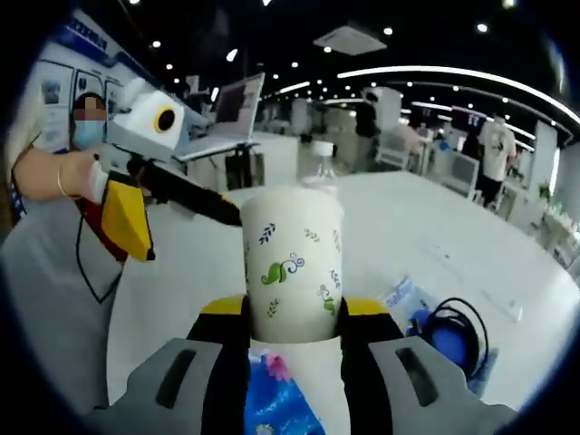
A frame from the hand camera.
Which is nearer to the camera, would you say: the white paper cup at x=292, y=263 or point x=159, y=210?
Of the white paper cup at x=292, y=263 and point x=159, y=210, the lower depth value goes to the white paper cup at x=292, y=263.
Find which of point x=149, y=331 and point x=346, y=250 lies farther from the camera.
Of the two, point x=149, y=331 and point x=346, y=250, the farther is point x=346, y=250.
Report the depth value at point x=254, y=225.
From the lens, point x=254, y=225 is about 99 mm away.
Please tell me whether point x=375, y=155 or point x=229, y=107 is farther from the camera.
Of point x=375, y=155 and point x=229, y=107, the one farther from the camera is point x=375, y=155.
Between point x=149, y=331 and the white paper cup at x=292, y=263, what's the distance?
From point x=149, y=331 to the white paper cup at x=292, y=263 it is 232 mm.
